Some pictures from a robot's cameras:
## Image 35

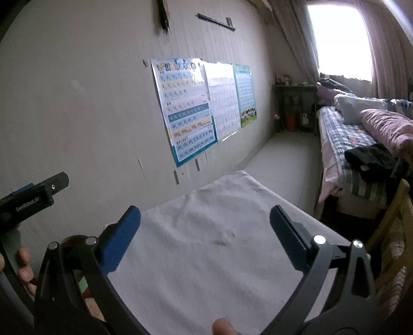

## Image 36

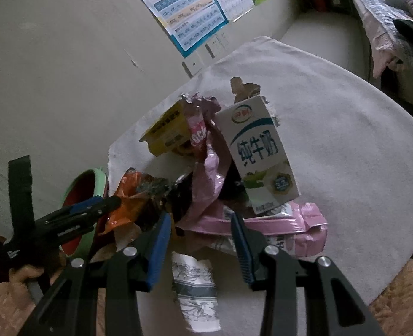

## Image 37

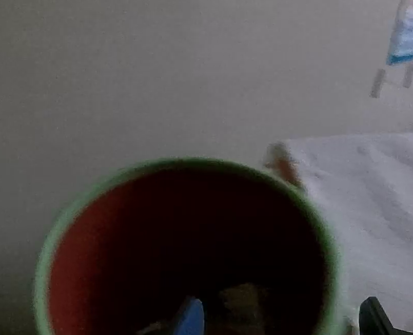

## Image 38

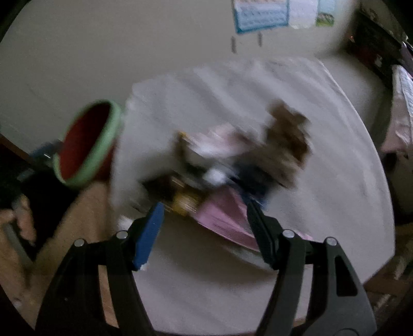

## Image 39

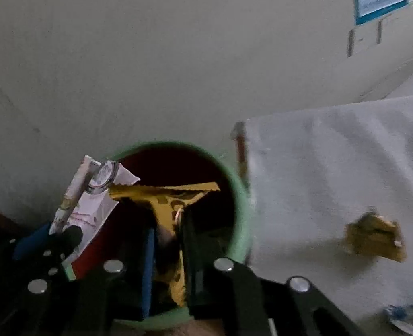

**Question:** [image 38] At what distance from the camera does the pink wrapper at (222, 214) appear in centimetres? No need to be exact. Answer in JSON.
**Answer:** {"answer_cm": 17}

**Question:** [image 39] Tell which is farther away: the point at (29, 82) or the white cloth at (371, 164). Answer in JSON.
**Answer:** {"answer": "point at (29, 82)"}

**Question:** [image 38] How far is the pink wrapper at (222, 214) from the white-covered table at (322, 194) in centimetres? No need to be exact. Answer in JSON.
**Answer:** {"answer_cm": 16}

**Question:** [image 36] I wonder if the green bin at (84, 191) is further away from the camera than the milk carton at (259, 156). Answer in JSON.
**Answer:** {"answer": true}

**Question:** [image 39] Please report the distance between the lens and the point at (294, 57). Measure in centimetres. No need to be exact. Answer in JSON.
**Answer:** {"answer_cm": 49}

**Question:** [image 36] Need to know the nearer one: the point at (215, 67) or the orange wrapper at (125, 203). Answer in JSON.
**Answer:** {"answer": "orange wrapper at (125, 203)"}

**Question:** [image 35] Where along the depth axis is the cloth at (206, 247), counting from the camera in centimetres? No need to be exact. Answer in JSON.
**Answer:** {"answer_cm": 32}

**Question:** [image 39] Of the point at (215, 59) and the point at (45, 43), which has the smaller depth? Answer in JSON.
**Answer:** {"answer": "point at (45, 43)"}

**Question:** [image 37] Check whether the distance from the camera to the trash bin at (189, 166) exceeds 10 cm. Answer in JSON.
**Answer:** {"answer": true}

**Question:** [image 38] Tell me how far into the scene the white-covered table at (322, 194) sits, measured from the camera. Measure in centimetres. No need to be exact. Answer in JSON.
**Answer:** {"answer_cm": 18}

